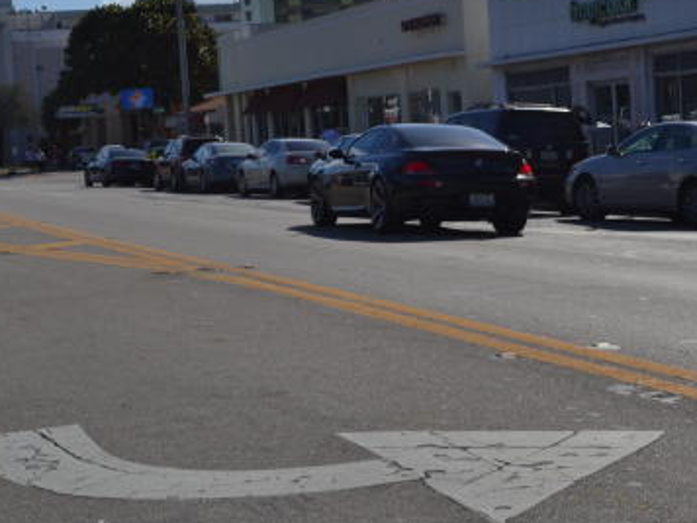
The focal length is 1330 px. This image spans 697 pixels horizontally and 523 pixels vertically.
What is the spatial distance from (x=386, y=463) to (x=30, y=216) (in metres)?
20.9

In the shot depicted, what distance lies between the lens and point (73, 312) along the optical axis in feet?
34.5

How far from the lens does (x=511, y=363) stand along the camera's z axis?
7.36m

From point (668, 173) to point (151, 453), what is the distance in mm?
13952

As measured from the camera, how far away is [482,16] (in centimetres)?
4057

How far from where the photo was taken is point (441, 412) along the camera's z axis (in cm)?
618

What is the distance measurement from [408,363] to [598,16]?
1026 inches

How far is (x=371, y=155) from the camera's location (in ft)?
57.9

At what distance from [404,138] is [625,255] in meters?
4.58

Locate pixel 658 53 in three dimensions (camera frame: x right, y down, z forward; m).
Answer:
(7.13, -4.77, 30.52)

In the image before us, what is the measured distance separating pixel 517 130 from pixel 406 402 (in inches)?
656

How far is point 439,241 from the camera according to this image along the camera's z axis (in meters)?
16.0

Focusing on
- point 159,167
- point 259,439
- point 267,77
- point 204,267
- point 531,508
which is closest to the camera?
point 531,508

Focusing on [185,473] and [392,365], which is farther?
[392,365]

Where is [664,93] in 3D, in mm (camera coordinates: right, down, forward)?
(7256, -3867, 30531)

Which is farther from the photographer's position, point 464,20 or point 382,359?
point 464,20

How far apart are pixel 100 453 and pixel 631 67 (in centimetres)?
2737

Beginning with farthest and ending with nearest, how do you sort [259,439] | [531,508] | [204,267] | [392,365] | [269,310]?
[204,267] > [269,310] > [392,365] > [259,439] > [531,508]

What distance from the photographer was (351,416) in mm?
6177

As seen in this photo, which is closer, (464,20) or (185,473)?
(185,473)

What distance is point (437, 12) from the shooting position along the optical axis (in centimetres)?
4162

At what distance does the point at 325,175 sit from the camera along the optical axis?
19008 millimetres

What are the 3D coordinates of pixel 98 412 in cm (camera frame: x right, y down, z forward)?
(-124, 75, 661)
